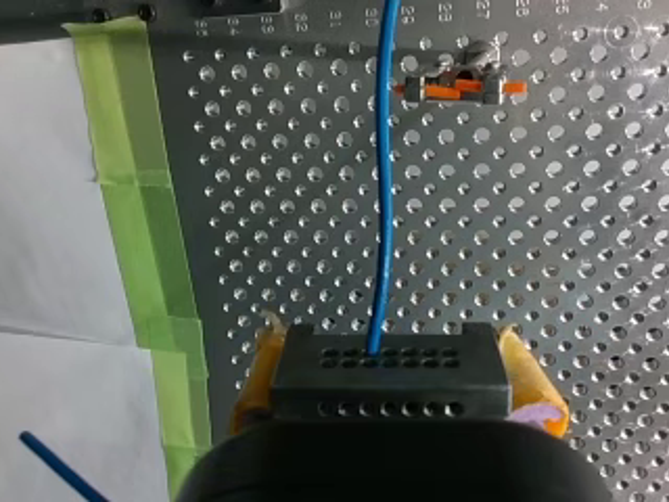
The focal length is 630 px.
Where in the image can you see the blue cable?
(383,178)

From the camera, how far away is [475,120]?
0.349 metres

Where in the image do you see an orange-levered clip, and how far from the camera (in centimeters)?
(454,86), 19.6 centimeters

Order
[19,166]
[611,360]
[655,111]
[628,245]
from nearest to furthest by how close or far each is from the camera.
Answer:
1. [655,111]
2. [628,245]
3. [611,360]
4. [19,166]

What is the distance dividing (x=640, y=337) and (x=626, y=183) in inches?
3.78

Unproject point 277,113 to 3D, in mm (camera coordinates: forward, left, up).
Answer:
(378, 34, 81)

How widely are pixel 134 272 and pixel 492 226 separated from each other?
242mm

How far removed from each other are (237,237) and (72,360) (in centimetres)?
17.5

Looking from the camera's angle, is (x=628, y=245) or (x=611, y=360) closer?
(x=628, y=245)

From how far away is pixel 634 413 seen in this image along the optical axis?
0.382m

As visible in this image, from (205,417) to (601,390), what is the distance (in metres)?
0.276

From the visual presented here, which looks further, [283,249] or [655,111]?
[283,249]

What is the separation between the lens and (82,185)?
1.404 ft

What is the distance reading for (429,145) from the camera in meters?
0.360

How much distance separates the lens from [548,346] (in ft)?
1.252

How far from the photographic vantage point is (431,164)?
0.363 metres

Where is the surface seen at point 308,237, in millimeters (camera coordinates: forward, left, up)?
(399, 16, 9)

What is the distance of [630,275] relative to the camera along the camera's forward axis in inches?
13.98

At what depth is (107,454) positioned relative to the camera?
1.676 ft

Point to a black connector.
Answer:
(389,362)
